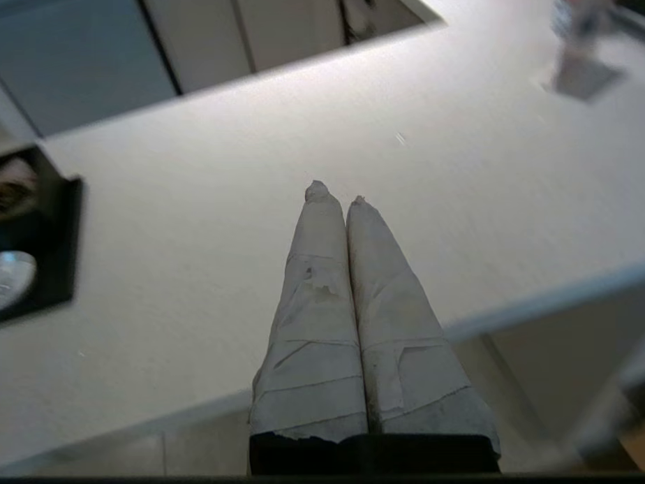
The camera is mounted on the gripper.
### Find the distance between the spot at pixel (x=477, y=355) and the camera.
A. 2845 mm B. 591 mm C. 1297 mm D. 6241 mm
C. 1297 mm

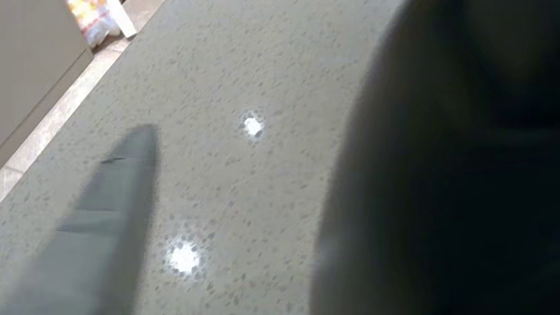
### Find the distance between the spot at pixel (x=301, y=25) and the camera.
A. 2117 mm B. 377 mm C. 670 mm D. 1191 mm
B. 377 mm

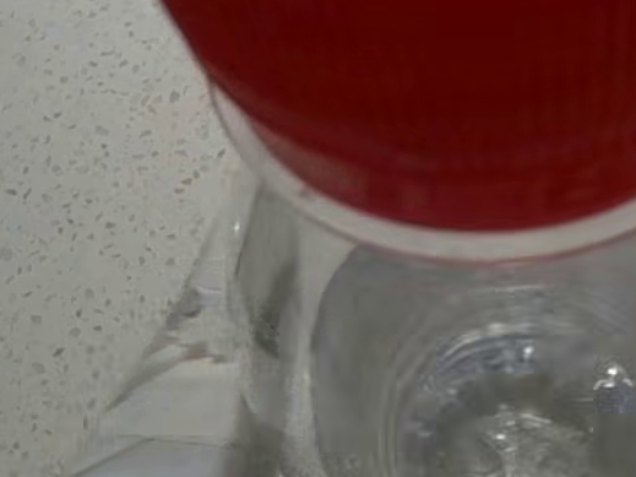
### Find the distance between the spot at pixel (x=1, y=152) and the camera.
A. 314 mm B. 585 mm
A. 314 mm

